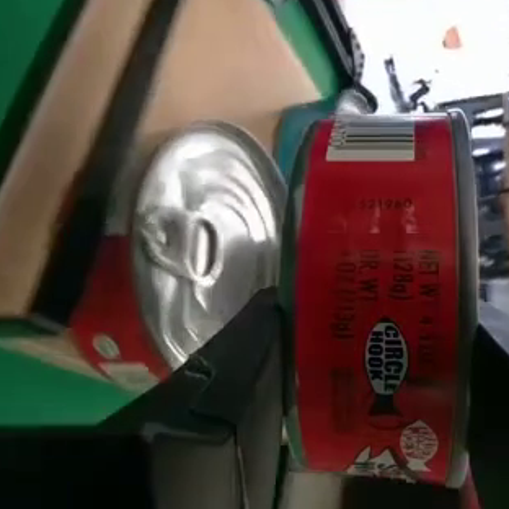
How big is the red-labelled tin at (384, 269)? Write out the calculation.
Physical size ≈ 6.7 cm
Opposite edges: (382, 474), (386, 115)
Size in pixels = √((386 - 382)² + (474 - 115)²) = 359 px
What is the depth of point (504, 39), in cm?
459.9
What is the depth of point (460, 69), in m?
4.74
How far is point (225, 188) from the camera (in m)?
0.18
